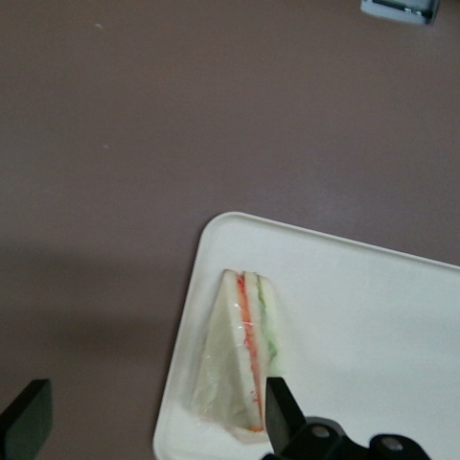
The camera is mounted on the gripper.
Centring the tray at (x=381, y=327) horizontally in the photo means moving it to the left.
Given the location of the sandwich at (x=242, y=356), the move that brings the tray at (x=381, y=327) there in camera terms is 14.7 cm to the left, 1.9 cm down and 3.3 cm back.
